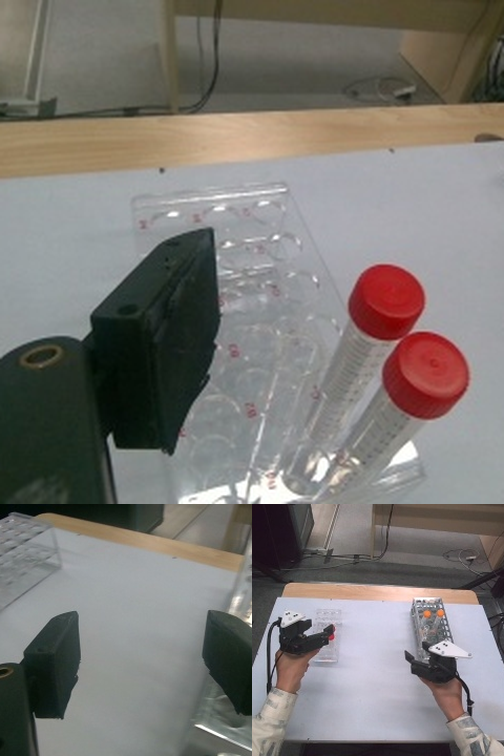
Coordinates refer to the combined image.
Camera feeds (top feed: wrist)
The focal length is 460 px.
Prompt: Distance of point <116, 368> from the lens?
[A] 7.1 centimetres
[B] 3.8 centimetres
[C] 25.5 centimetres
[D] 13.5 centimetres
Response: [A] 7.1 centimetres

Prompt: So how far away from us is point <483, 209> in this picture?
[A] 68.2 centimetres
[B] 35.5 centimetres
Response: [B] 35.5 centimetres

Prompt: Of point <230, 427> and point <357, 238>, which lies nearer to the camera?
[A] point <230, 427>
[B] point <357, 238>
Response: [A] point <230, 427>

